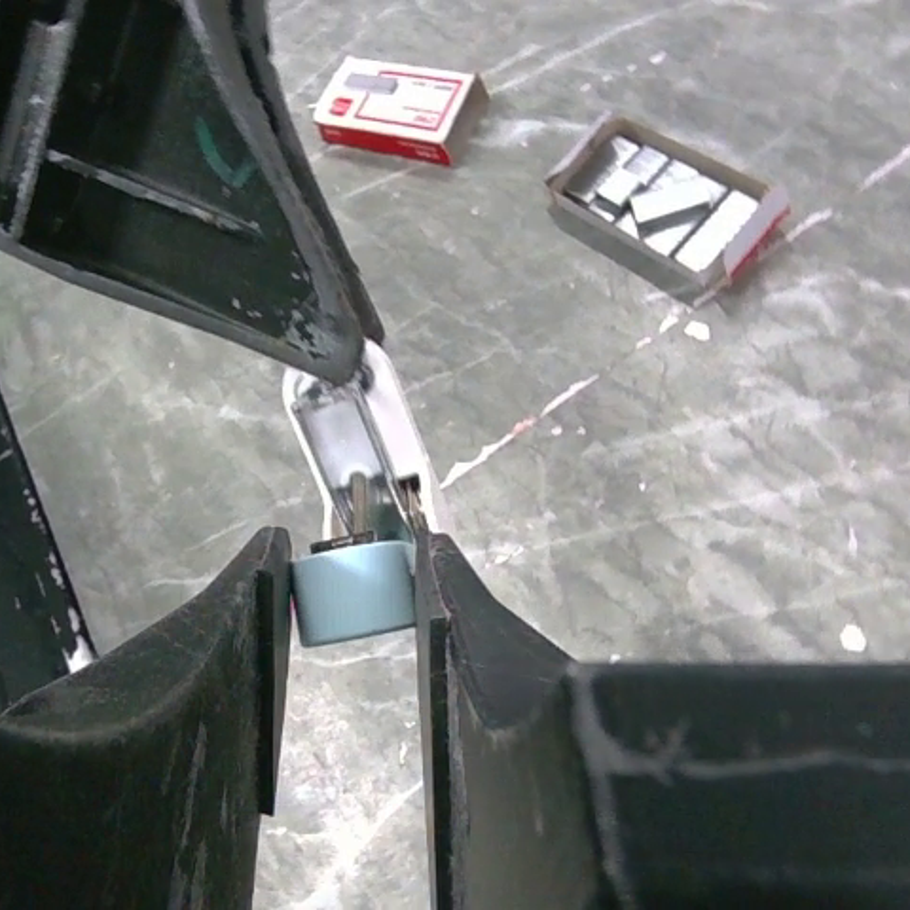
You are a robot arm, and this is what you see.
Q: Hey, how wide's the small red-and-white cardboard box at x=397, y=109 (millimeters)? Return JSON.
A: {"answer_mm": 39}
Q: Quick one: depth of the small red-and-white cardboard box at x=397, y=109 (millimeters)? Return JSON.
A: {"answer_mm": 353}
